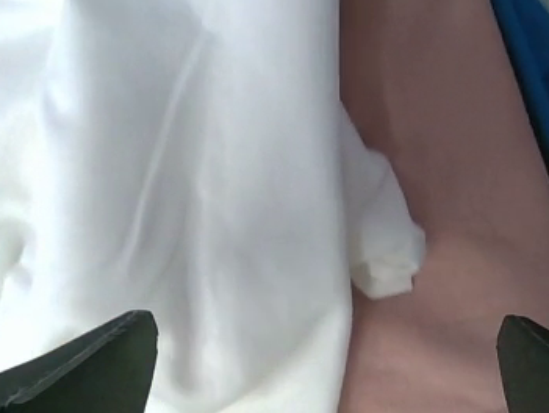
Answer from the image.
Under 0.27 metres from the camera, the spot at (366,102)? yes
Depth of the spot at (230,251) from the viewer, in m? approximately 0.172 metres
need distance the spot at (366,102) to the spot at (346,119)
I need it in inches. approximately 0.6 inches
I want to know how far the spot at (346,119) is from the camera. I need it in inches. approximately 6.6 inches
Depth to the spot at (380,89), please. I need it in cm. approximately 17.8 centimetres
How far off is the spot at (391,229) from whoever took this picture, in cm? approximately 17.1 centimetres
